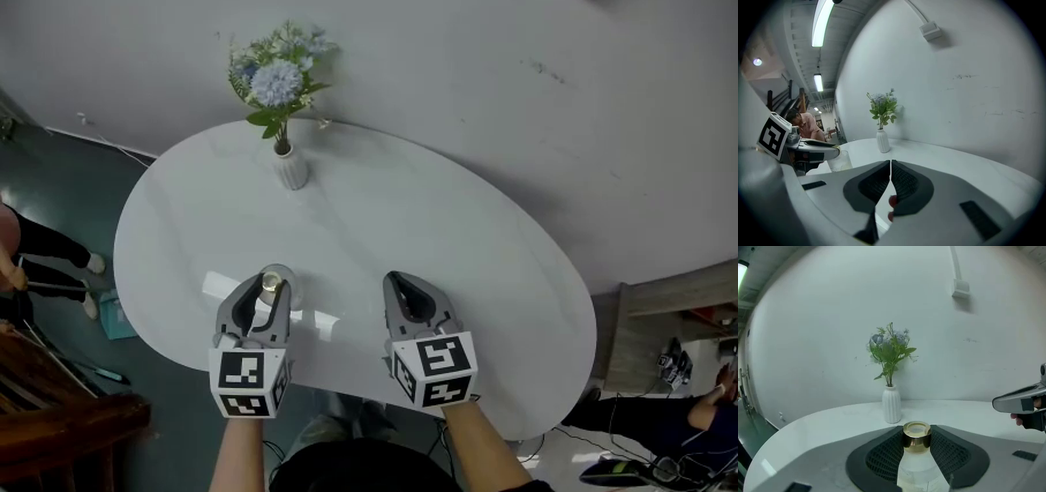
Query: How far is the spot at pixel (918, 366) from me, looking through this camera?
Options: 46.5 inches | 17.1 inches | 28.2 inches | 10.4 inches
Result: 17.1 inches
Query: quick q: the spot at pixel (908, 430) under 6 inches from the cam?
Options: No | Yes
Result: Yes
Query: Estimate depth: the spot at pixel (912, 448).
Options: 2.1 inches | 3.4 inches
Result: 3.4 inches
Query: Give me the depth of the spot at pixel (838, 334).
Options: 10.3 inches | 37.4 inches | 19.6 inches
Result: 19.6 inches
